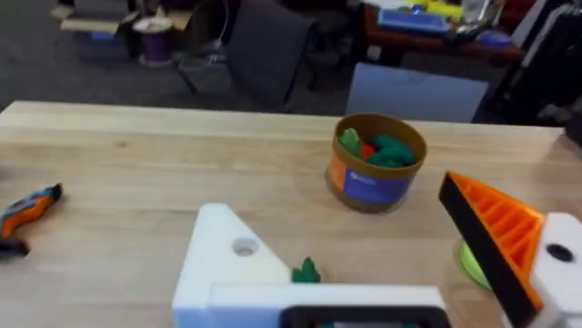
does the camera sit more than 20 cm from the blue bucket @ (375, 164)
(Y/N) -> Y
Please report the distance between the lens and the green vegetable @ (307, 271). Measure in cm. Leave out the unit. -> 39.3
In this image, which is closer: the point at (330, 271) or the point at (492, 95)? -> point at (330, 271)
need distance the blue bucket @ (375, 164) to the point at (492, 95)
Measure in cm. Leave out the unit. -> 279.9
